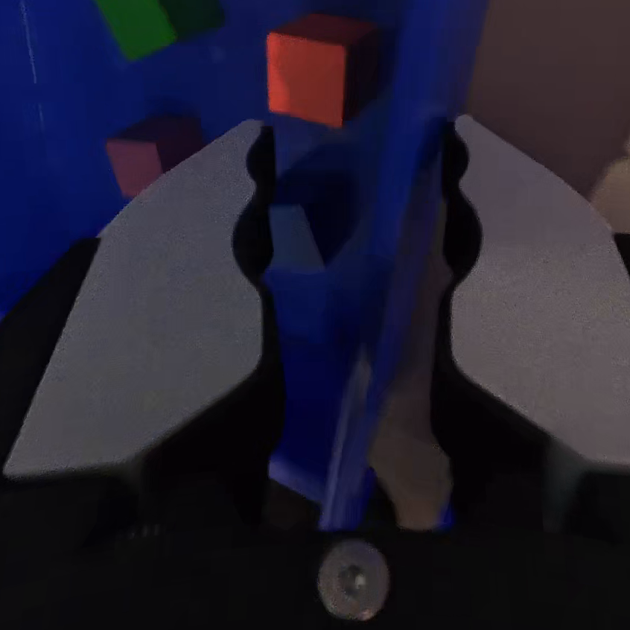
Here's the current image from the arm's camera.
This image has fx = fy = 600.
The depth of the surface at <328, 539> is six centimetres.
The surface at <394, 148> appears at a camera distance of eleven centimetres.
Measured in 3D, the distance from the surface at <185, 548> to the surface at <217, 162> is seven centimetres.
